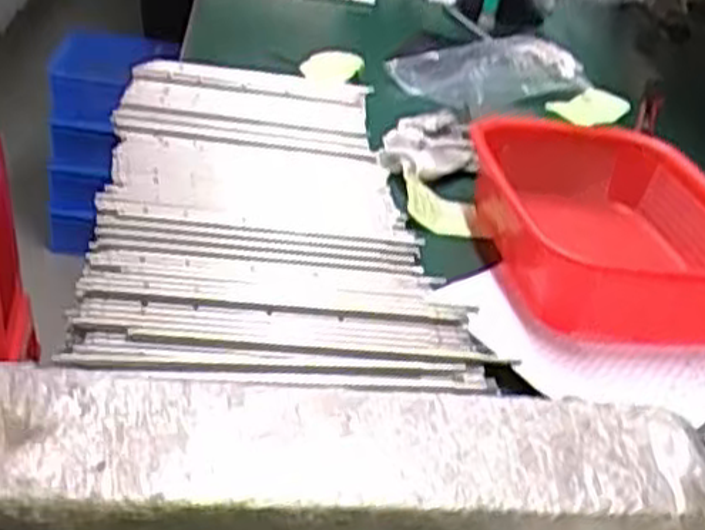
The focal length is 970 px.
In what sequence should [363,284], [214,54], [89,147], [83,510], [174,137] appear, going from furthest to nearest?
[89,147] → [214,54] → [174,137] → [363,284] → [83,510]

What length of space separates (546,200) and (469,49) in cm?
40.6

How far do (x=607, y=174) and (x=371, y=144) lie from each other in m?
0.238

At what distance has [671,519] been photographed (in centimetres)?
53.4

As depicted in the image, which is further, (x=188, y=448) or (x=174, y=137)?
(x=174, y=137)

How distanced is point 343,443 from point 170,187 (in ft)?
1.380

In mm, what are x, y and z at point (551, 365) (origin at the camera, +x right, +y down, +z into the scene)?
(151, 76, 735)

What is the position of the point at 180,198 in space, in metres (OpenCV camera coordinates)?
(-0.158, -0.060, 0.893)

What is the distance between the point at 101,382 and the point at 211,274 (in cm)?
20.6

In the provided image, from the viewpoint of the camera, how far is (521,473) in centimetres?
54.1

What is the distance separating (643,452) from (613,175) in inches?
17.68

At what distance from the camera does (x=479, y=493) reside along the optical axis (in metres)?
0.519

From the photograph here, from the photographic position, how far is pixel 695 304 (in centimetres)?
75.0

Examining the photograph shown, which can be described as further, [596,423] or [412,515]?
[596,423]

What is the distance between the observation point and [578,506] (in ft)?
1.733

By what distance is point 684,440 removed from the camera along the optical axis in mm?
578

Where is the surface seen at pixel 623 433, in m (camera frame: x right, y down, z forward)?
(0.165, 0.103, 0.591)

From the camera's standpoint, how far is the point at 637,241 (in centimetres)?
99.8

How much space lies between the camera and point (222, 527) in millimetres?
486

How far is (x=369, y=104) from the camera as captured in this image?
1.132 meters

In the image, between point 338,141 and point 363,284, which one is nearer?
point 363,284

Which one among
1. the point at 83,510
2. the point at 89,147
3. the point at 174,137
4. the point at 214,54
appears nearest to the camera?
the point at 83,510

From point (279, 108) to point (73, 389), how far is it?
0.577 meters
